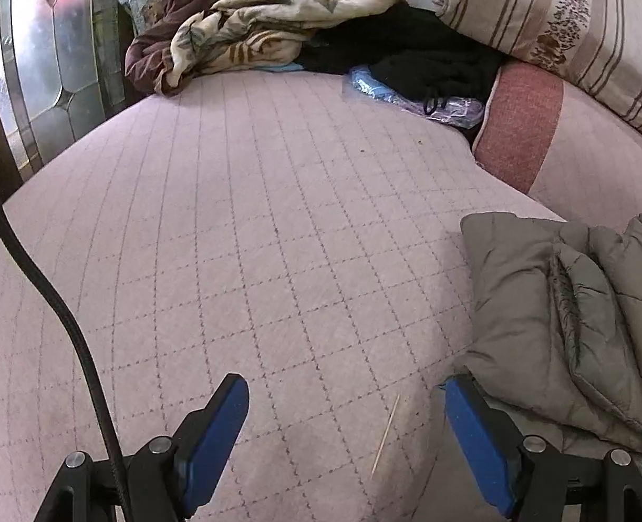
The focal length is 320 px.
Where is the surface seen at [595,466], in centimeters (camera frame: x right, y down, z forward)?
(7.1, 5.2, 4.8)

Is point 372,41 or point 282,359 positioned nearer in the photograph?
point 282,359

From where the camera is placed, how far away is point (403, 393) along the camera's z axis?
193 millimetres

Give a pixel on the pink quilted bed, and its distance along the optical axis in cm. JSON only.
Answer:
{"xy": [256, 236], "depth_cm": 26.5}

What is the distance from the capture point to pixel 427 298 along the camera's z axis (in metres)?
0.249

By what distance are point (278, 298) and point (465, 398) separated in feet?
0.526

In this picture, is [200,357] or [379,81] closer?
[200,357]

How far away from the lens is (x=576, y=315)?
0.555ft

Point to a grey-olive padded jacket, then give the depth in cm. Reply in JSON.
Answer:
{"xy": [597, 320], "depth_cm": 15.8}

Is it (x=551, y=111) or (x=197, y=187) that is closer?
(x=197, y=187)

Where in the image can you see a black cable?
[51,299]

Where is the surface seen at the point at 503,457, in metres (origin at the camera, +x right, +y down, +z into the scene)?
(0.044, 0.047, 0.058)

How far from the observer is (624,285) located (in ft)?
0.554

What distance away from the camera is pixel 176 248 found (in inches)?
9.67

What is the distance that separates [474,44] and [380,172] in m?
0.386

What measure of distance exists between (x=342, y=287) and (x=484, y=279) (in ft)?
0.355

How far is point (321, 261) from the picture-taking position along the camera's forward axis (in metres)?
0.257

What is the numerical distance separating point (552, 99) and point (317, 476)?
0.583 m

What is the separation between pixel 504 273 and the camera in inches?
8.29

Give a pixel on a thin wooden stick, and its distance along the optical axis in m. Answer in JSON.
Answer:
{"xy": [385, 433], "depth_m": 0.173}

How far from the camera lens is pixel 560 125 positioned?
0.371 meters

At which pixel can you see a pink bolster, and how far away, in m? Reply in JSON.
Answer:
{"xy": [560, 141], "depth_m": 0.377}
